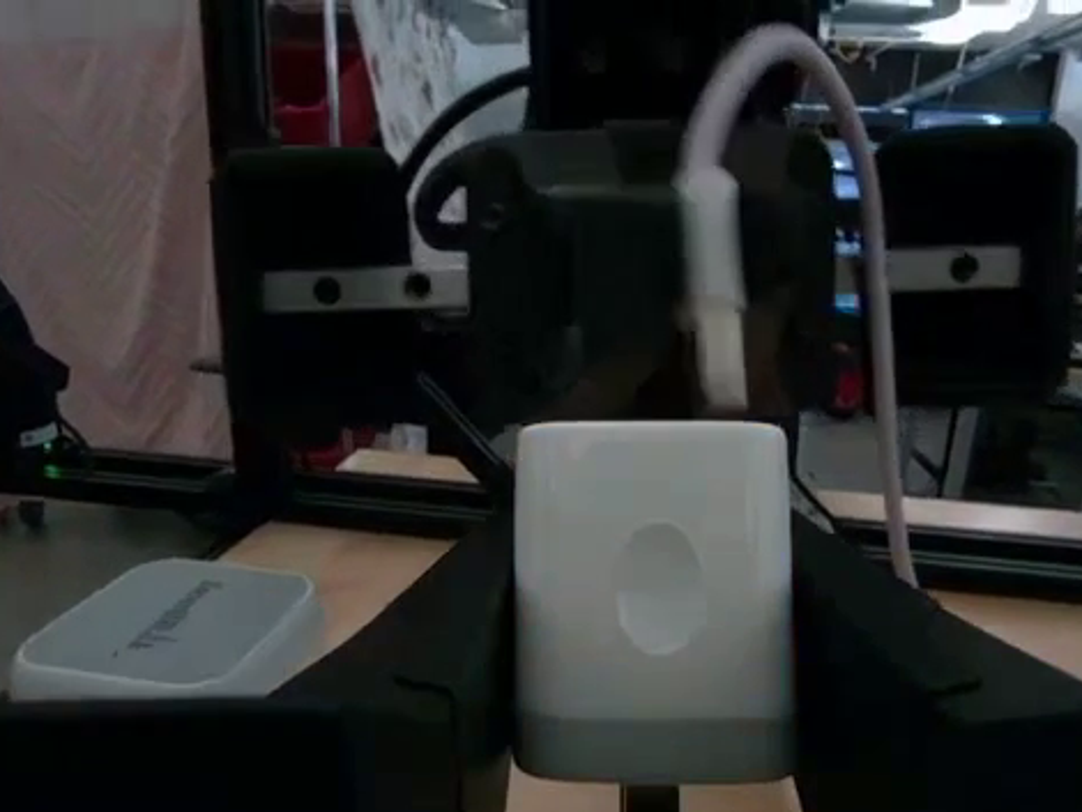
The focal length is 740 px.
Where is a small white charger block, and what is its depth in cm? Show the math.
Position in the image: (654, 633)
Opposite edges: (654, 424), (654, 783)
Span in the image = 783 - 424 = 359 px
Physical span: about 3.9 cm
Depth = focal length * physical span / span in the image = 740 * 3.9 / 359 = 8.0 cm
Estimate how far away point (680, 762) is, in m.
0.079
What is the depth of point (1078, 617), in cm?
49.8
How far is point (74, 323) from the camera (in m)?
2.167
